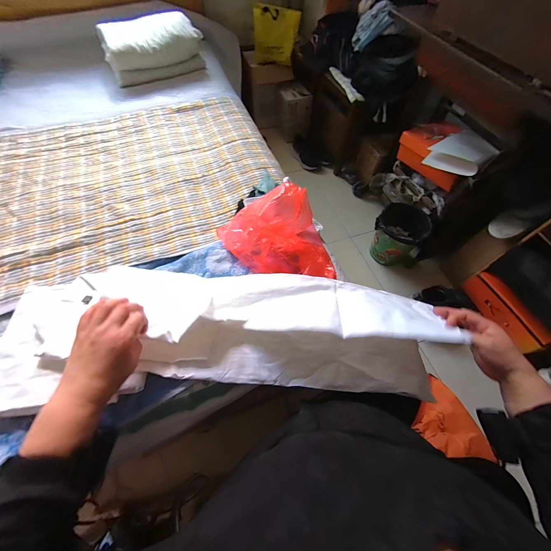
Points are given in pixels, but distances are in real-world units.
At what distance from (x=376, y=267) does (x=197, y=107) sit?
3.616 ft

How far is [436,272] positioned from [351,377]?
0.96 m

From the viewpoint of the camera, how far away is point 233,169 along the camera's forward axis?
34.04 inches

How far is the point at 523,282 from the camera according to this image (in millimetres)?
858

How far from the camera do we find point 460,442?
740 millimetres

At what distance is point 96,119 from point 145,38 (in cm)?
43.9

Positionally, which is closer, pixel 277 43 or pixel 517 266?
pixel 517 266

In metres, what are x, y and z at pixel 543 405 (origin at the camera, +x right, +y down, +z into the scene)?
(0.391, 0.189, 0.364)

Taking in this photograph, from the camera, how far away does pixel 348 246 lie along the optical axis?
135.5 centimetres

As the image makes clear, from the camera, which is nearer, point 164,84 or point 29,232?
point 29,232

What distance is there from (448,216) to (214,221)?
97.2 cm

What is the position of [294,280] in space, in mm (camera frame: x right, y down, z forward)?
(41, 11, 532)

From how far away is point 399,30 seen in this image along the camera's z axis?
1028 mm

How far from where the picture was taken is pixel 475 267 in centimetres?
101.2

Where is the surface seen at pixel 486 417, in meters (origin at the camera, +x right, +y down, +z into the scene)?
(0.327, 0.220, 0.387)

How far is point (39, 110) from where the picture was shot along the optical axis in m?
1.06

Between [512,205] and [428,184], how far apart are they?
1.212 ft

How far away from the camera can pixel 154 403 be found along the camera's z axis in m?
0.41

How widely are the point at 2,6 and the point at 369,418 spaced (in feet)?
7.52

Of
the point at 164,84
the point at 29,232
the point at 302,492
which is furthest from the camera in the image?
the point at 164,84

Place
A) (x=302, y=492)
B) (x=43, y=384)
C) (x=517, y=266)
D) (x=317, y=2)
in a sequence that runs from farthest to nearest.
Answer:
(x=317, y=2)
(x=517, y=266)
(x=43, y=384)
(x=302, y=492)

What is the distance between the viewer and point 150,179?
0.86 meters

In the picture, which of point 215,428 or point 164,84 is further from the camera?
point 164,84
